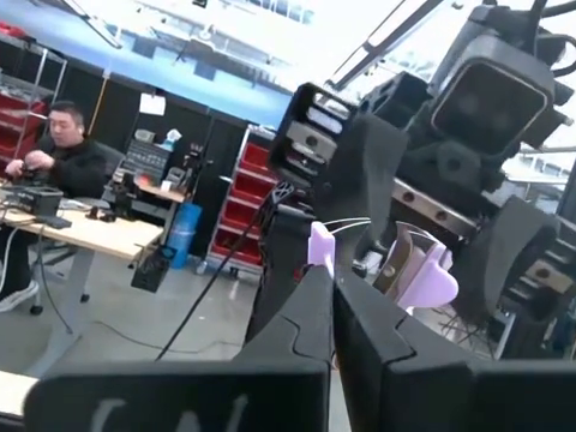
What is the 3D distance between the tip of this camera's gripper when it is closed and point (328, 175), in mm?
106

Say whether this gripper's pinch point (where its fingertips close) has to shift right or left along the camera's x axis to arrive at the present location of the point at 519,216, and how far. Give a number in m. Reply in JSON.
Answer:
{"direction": "right", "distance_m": 0.097}

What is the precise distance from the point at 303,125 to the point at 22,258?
2270 mm

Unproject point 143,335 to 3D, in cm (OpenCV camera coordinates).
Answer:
(-99.0, 81.9, 266.8)

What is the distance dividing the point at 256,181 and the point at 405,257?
14.113ft

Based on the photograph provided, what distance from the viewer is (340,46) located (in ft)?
11.79

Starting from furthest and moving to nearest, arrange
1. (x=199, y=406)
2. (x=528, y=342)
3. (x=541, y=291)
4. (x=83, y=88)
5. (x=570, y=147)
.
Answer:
(x=83, y=88) > (x=570, y=147) > (x=528, y=342) > (x=541, y=291) > (x=199, y=406)

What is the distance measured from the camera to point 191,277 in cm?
422.3

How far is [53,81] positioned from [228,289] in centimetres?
297.8

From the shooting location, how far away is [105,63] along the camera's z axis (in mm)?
4423

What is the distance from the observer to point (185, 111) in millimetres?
4497

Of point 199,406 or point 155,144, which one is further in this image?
point 155,144

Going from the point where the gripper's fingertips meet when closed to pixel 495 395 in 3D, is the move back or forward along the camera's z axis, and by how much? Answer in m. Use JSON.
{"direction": "back", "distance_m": 0.075}

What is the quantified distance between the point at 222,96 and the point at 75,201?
2.72 metres

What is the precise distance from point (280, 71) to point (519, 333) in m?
4.29

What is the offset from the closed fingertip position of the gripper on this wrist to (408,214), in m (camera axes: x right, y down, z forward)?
(0.055, -0.021, 0.106)

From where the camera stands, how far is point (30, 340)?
85.03 inches

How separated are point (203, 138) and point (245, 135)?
1.593ft

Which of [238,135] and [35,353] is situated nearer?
[35,353]

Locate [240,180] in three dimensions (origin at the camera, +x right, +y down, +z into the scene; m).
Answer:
(-0.531, -0.399, 4.405)

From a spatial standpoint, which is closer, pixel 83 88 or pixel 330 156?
pixel 330 156

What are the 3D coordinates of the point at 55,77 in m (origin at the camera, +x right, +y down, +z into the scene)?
(-2.541, -1.518, 4.287)

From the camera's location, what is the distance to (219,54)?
4.59m

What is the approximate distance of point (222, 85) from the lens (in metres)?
4.60

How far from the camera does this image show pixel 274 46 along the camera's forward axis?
13.611 ft

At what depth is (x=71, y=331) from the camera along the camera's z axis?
6.907ft

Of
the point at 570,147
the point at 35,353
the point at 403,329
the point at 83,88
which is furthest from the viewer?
the point at 83,88
